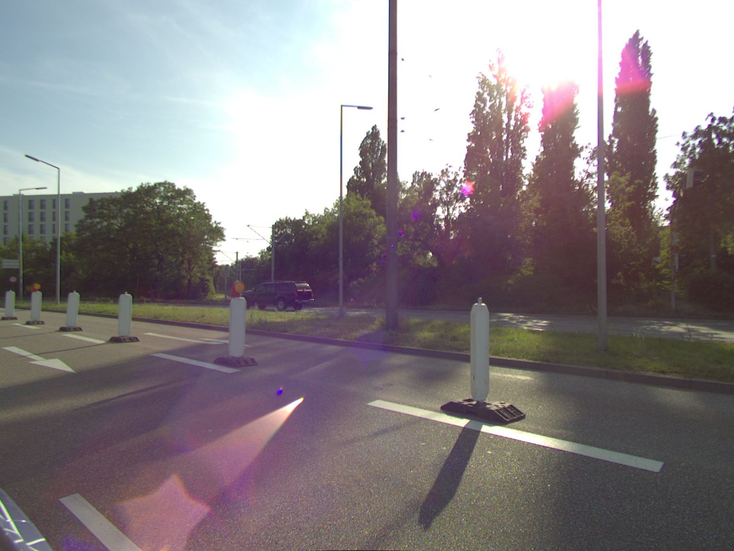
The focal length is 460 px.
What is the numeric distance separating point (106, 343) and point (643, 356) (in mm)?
11831

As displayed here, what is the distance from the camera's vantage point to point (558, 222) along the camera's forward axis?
98.5ft

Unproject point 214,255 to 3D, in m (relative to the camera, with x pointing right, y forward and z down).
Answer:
(-19.18, 57.59, -2.38)

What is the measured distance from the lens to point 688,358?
713 cm

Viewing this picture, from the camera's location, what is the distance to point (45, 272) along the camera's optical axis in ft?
207

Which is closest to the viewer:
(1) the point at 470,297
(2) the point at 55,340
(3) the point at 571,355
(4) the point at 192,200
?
(3) the point at 571,355

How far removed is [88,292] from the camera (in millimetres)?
59363

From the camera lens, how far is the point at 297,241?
2200 inches

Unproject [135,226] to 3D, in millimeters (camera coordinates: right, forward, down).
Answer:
(-23122, 45417, -4725)

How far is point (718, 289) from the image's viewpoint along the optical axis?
22678 millimetres

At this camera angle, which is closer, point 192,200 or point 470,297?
point 470,297

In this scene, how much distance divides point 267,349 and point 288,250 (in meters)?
47.7

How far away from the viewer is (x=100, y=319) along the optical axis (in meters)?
19.5

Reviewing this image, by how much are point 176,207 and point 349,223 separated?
1978 centimetres

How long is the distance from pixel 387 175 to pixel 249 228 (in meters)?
30.6

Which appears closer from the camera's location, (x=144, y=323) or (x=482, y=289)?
(x=144, y=323)

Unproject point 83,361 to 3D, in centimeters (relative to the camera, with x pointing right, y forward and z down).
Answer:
(-547, 878, 162)

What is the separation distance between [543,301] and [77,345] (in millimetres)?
23424

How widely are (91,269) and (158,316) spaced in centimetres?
4232

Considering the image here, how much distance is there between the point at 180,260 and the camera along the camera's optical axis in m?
47.6

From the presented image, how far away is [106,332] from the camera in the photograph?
1414 centimetres

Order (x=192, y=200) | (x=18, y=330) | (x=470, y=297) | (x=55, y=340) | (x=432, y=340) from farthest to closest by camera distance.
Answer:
(x=192, y=200), (x=470, y=297), (x=18, y=330), (x=55, y=340), (x=432, y=340)

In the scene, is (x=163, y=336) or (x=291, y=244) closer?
(x=163, y=336)
